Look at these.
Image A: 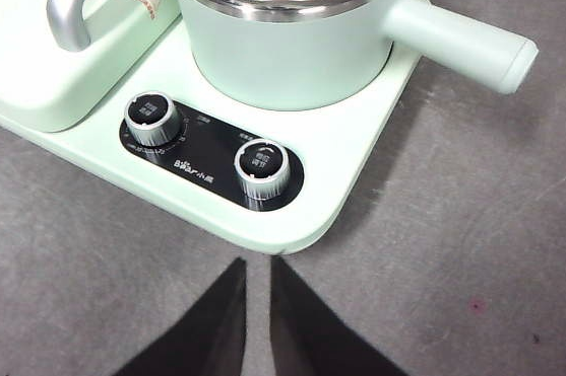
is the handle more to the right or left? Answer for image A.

right

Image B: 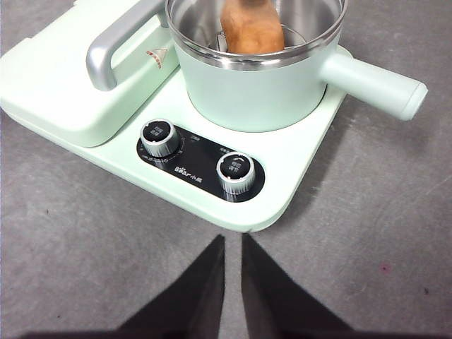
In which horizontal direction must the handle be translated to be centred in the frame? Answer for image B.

left

